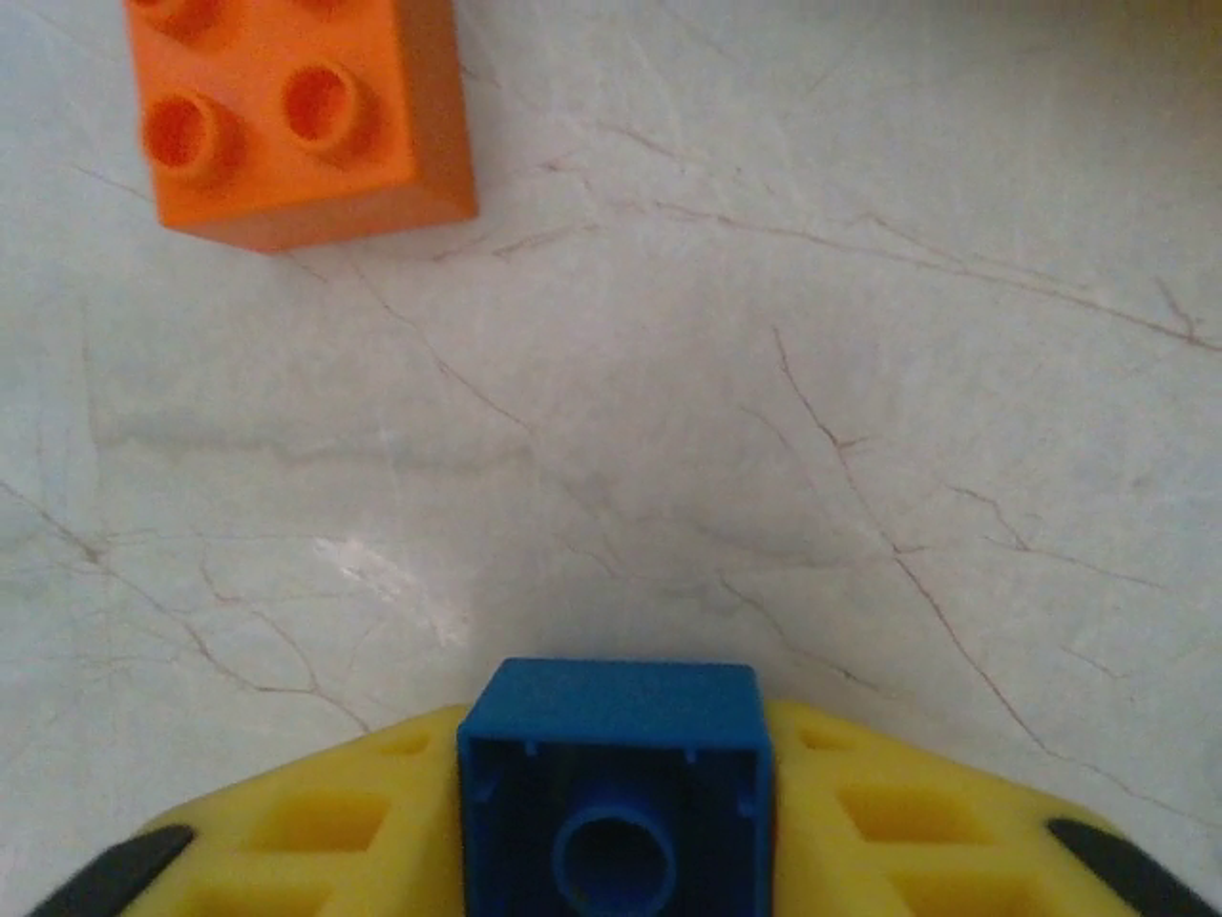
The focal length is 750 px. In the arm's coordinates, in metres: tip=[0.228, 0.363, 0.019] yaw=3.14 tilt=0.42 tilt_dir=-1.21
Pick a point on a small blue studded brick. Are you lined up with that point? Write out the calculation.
Small blue studded brick: at (615, 793)
Where the gripper would land: (614, 744)
Gap right in the image ≈ 0.002 m
Gap up in the image ≈ 0.001 m
Image right, in the arm's axes = (cos(yaw), sin(yaw)) = (cos(3.14), sin(3.14)) = (-1.000, 0.002)
Image up, in the arm's axes = (-sin(yaw), cos(yaw)) = (-0.002, -1.000)
Move = gap right × image right + gap up × image up = 0.002 × (-1.000, 0.002) + 0.001 × (-0.002, -1.000) = (-0.002, -0.001) m
Target = tip + move = (0.228, 0.363) + (-0.002, -0.001) = (0.226, 0.362) m
Distance to move = √((-0.002)² + (-0.001)²) = 0.002 m
Lined up (within 0.02 m)? 0.002 < 0.02, so yes
